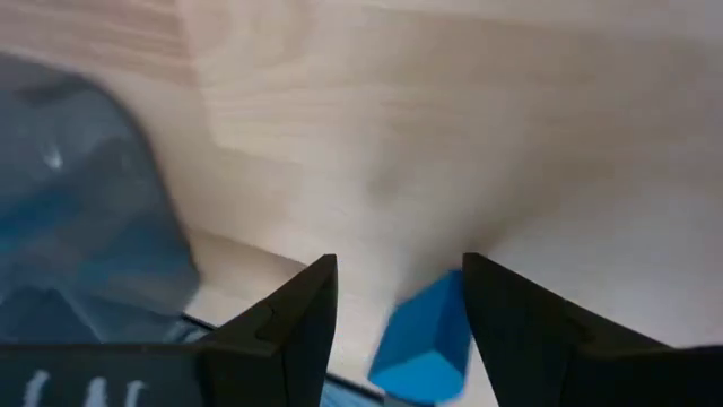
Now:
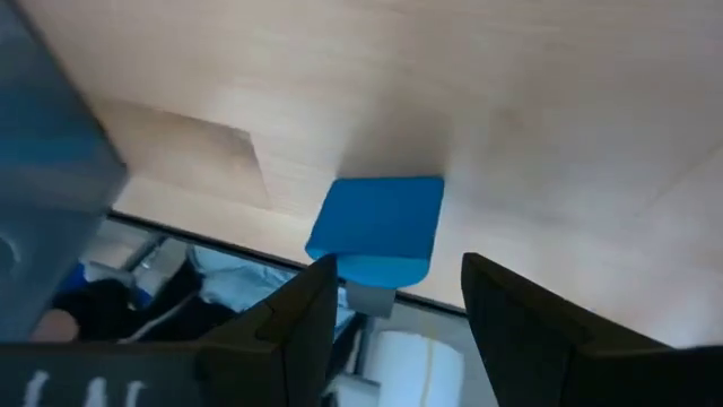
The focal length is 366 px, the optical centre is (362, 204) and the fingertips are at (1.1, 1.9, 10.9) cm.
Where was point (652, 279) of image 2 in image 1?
out of view
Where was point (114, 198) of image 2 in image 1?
[186, 303]
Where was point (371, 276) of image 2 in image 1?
[413, 390]
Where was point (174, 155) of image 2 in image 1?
[240, 272]
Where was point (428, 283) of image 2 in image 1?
[464, 403]
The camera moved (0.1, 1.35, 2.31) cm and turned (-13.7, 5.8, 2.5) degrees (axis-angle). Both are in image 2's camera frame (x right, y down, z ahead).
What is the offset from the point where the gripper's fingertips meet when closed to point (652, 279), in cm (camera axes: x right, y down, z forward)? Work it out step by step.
In image 1: out of view, so can't triangulate
Estimated depth ≈ 12.2 cm
Right of the camera = (x − centre x) × depth ÷ focal length = (652 − 362) × 12.2 ÷ 366 = 9.7 cm
Down from the camera = (y − centre y) × depth ÷ focal length = (279 − 204) × 12.2 ÷ 366 = 2.5 cm
From the fingertips = (right, down, depth) − fingertips = (9.7, 2.5, 12.2) − (1.1, 1.9, 10.9) = (8.6, 0.6, 1.3) cm
Is that point where the fingertips would close? no
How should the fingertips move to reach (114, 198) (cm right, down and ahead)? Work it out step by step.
In image 1: (186, 303)
Lens distortion: small
Corrected for the turn = (186, 303) rotated by (13.7, -5.8, -2.5) degrees = (149, 224)
Disparity in x = 149 − 114 = 35 px
Pixels from centre = 149 − 362 = -213 px
Depth = (focal length × move right − pixels from centre × move ahead) ÷ disparity = (366 × 0.1 − (-213) × 2.31) ÷ 35 = (36.6 − (-492.03)) ÷ 35 = 528.63 ÷ 35 = 15.1 cm
Right of the camera ≈ -10.4 cm
Down from the camera ≈ -0.3 cm
From the fingertips = (right, down, depth) − fingertips = (-10.4, -0.3, 15.1) − (1.1, 1.9, 10.9) = (-11.5, -2.2, 4.2) cm
Is that point where the fingertips would close? no
